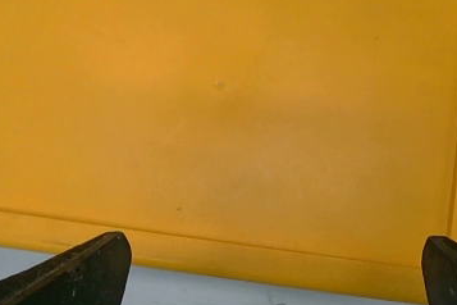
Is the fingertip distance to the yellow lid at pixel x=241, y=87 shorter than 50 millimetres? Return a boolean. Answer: False
